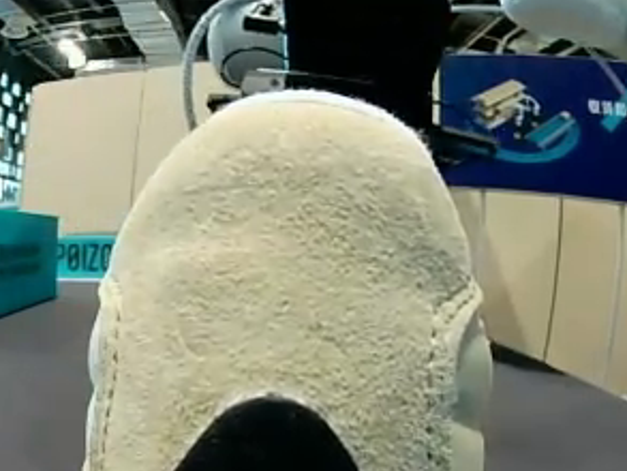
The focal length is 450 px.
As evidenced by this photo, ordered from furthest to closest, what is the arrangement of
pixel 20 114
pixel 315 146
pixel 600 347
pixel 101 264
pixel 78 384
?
pixel 20 114, pixel 600 347, pixel 101 264, pixel 78 384, pixel 315 146

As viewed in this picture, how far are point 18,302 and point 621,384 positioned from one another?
117.76 inches

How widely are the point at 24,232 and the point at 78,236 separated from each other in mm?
1086

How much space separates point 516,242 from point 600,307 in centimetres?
67.0

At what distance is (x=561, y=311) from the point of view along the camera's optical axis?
224.4 cm

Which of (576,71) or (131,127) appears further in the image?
(131,127)

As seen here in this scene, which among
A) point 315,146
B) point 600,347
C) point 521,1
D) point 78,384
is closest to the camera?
point 315,146

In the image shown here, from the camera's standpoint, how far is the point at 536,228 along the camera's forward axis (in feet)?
7.37

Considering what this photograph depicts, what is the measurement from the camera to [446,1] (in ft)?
0.52

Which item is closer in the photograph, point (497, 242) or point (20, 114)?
point (497, 242)

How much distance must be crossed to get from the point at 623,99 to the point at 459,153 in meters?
1.96

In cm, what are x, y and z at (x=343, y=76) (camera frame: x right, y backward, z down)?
(1.4, -19.6, -7.3)

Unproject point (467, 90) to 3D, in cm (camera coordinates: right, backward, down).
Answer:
(69.9, -192.6, -68.3)

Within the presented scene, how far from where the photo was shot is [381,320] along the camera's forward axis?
0.185ft

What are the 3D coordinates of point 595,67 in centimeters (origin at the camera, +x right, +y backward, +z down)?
(123.4, -162.8, -80.4)

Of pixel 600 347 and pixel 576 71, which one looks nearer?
pixel 576 71

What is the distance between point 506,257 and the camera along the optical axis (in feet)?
7.32

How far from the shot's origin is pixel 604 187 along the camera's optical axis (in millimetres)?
1632

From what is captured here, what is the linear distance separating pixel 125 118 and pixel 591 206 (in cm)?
267.4

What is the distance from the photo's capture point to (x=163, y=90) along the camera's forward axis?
94.97 inches

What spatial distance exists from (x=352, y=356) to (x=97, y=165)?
2.69 meters

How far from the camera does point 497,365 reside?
0.41m

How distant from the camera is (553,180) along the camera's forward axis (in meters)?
1.74
